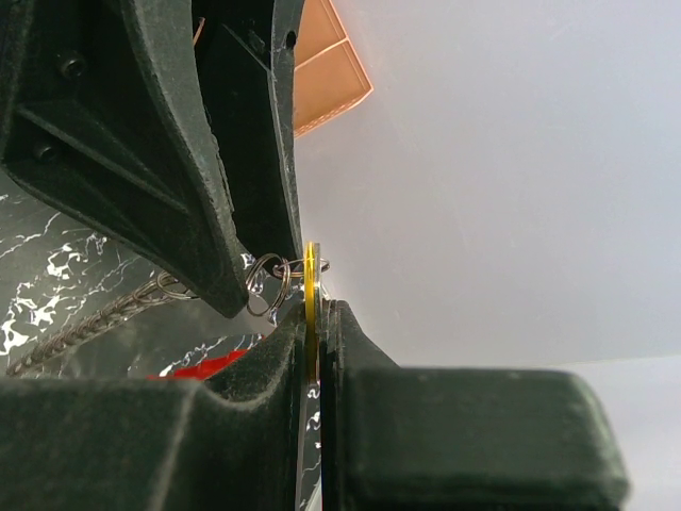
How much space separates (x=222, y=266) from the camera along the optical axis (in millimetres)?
125

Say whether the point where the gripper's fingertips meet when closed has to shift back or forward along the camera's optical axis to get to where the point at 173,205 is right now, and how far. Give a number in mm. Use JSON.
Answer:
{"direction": "back", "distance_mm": 29}

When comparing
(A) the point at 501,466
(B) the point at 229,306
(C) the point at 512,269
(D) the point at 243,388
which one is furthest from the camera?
(C) the point at 512,269

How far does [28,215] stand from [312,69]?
0.431 m

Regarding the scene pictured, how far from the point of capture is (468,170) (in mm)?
672

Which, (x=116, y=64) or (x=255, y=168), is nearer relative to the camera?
(x=116, y=64)

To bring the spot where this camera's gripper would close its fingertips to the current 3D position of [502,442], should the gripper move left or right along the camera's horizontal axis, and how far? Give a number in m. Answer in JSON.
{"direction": "right", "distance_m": 0.020}

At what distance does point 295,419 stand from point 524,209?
0.664 meters

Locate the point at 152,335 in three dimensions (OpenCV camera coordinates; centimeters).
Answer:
(-24.6, 10.0, 54.3)

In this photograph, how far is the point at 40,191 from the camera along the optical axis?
0.392 ft

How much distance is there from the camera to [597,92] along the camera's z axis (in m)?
0.558

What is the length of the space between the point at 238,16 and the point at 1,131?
0.244 ft

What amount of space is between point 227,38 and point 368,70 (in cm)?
56.9

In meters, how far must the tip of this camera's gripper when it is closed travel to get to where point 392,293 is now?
0.708

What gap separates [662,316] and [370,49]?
624 millimetres

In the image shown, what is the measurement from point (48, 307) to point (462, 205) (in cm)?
59.8

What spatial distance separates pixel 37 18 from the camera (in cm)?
9.3

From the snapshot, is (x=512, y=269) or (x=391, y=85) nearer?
(x=391, y=85)

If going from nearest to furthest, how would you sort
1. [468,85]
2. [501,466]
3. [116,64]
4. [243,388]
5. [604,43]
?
[501,466] < [243,388] < [116,64] < [604,43] < [468,85]

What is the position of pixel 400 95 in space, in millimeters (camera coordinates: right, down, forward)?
(93, -256, 653)

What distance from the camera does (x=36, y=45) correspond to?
0.320ft

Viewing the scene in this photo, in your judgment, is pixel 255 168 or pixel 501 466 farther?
pixel 255 168

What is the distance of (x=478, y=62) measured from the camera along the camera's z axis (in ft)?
1.942

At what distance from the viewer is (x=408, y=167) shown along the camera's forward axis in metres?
0.706

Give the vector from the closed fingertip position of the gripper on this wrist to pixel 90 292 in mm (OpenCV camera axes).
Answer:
(-289, 22, 343)

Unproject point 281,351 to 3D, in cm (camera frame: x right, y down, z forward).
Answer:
(-1.4, 2.1, 9.6)

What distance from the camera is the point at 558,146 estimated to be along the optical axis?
1.992ft
